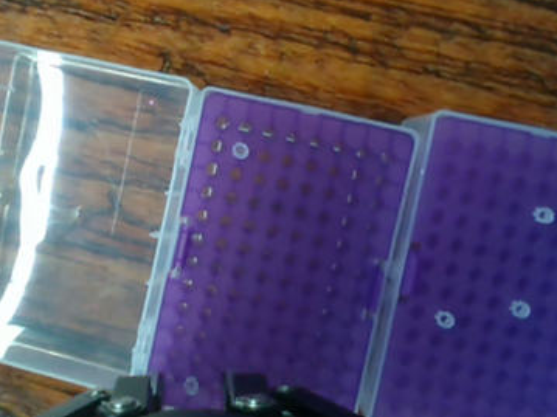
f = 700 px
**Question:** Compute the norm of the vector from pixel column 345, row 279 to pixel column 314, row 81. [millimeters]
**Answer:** Estimated: 90 millimeters.

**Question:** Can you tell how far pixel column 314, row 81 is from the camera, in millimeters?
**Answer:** Depth: 304 millimeters.

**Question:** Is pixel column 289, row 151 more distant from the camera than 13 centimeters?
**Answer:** Yes

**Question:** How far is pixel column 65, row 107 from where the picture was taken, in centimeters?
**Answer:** Maybe 29.2 centimeters.

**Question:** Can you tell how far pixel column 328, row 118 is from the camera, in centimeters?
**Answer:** The camera is 26.2 centimeters from pixel column 328, row 118.

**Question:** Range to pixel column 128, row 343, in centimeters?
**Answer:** The depth is 30.3 centimeters.

